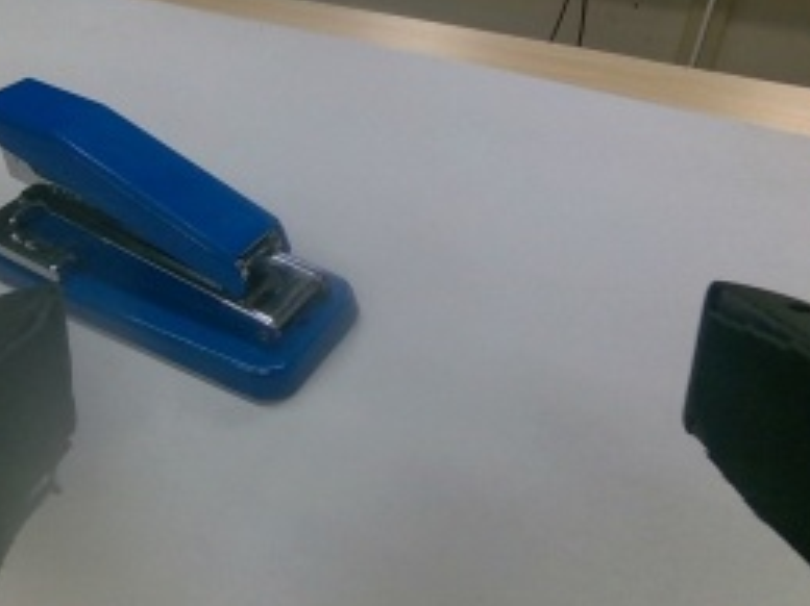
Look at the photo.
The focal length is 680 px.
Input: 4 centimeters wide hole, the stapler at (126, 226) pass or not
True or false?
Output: False.
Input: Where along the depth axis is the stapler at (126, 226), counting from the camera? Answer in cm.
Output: Around 21.5 centimeters.
